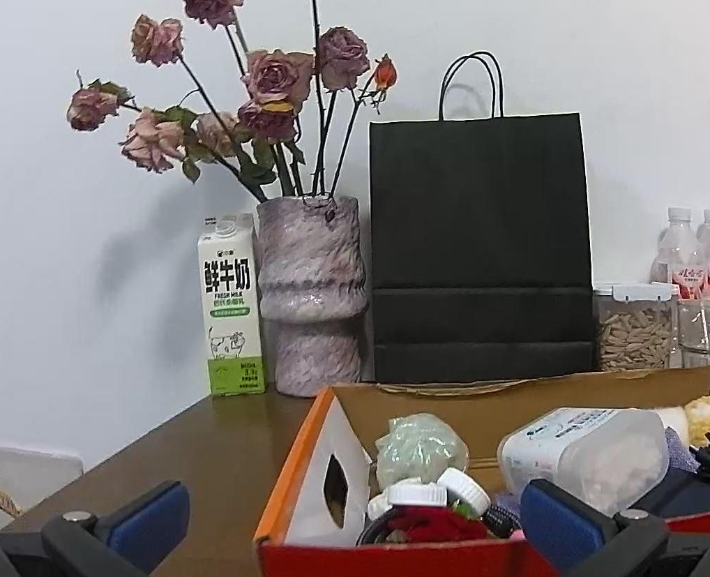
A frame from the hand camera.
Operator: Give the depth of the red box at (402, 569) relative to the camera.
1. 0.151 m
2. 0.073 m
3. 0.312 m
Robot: 1
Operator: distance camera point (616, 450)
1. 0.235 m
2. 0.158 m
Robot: 1
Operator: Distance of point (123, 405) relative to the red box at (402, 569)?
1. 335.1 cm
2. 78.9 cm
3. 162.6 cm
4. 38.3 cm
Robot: 2
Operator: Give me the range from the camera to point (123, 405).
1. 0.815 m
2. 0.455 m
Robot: 1
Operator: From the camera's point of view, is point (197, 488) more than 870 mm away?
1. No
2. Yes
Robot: 1
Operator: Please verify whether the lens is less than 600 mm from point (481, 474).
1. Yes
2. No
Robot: 1
